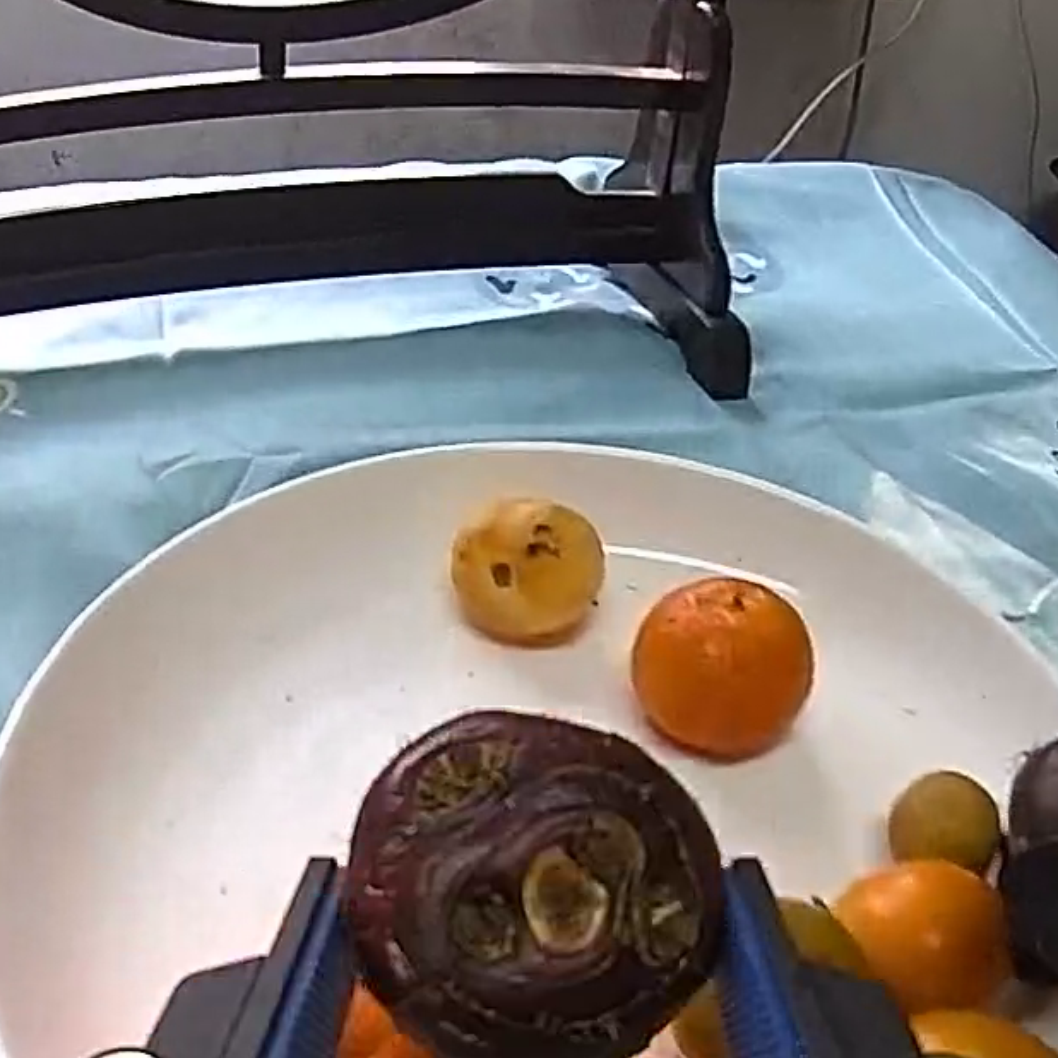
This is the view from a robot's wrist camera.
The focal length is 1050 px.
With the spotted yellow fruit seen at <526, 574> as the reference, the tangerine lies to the right in the picture.
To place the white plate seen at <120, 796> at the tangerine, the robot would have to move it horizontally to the right in the image.
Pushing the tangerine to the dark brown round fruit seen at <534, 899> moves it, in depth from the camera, closer
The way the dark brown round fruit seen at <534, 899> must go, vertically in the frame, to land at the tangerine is up.
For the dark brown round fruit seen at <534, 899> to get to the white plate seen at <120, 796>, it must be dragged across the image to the left.
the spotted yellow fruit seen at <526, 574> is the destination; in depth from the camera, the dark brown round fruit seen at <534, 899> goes farther
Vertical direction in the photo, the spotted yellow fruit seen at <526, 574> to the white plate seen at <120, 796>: down.
